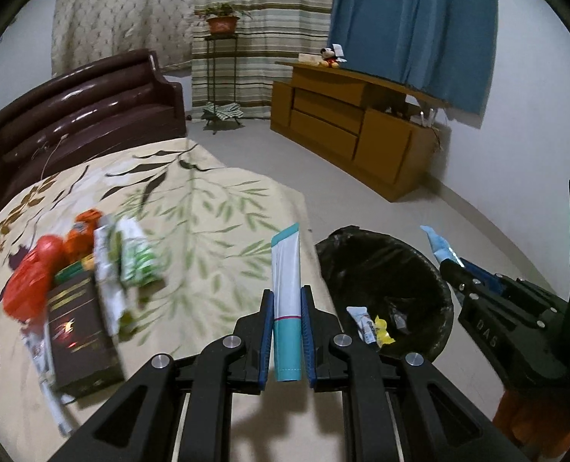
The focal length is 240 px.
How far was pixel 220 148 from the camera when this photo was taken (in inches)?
68.17

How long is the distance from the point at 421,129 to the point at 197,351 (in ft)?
4.453

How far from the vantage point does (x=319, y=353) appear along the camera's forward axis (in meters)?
0.073

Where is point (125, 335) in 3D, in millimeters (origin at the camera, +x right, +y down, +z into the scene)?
(-115, 74, 127)

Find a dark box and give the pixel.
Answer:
(79, 325)

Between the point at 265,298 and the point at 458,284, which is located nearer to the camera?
the point at 265,298

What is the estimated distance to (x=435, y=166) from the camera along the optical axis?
1.440m

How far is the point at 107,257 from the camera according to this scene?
0.138 m

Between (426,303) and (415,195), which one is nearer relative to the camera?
(426,303)

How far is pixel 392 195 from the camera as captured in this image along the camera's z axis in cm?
131.0

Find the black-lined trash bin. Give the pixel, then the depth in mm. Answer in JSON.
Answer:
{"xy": [386, 272], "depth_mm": 380}

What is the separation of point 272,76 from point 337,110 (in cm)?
108.2

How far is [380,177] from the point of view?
51.99 inches

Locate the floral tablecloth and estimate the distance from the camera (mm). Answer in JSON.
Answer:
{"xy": [214, 219], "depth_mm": 218}

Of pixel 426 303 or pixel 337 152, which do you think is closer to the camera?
pixel 426 303

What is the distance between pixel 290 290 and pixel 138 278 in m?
0.111

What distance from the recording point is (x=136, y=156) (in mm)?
351

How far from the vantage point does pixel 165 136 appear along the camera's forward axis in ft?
5.605

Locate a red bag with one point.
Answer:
(31, 276)

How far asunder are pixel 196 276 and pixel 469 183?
179.2cm

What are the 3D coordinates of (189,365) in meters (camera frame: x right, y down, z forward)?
(-0.034, 0.047, 0.068)
